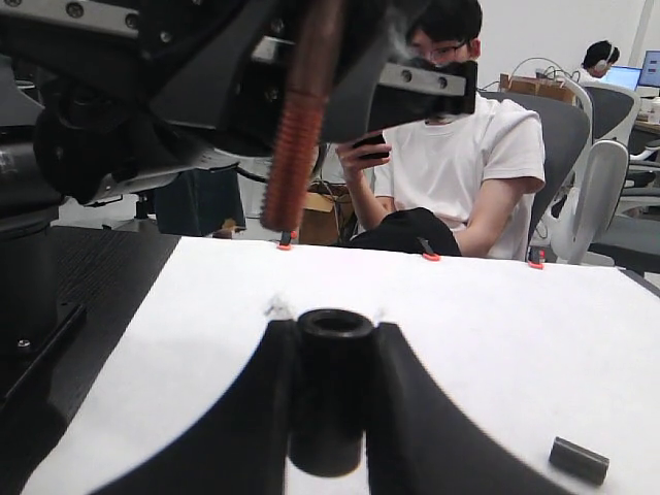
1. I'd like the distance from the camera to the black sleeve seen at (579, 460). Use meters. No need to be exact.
0.32
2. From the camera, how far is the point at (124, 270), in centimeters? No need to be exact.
54
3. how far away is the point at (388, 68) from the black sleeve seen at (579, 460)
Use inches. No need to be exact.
11
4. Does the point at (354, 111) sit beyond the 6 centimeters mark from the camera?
yep
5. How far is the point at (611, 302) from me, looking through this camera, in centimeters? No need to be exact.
60
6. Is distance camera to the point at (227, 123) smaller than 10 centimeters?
nope
